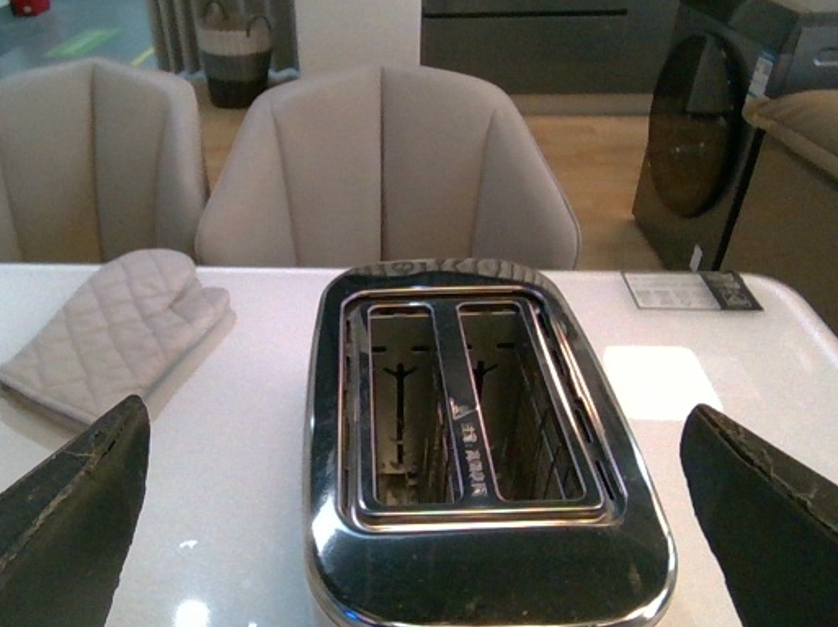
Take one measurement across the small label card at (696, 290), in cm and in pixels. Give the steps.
True size ≈ 13.2 cm
Endpoints: (631, 289), (748, 291)
Size in pixels = sqrt((748 - 631)^2 + (291 - 289)^2) = 117 px
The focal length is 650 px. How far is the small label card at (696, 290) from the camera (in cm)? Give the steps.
Depth = focal length * true size / size in pixels = 650 * 13.2 / 117 = 73.3 cm
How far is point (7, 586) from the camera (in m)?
0.066
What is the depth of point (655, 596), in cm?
23.9
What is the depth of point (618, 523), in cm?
26.6
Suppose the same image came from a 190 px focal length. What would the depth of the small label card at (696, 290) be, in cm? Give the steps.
Depth = focal length * true size / size in pixels = 190 * 13.2 / 117 = 21.4 cm
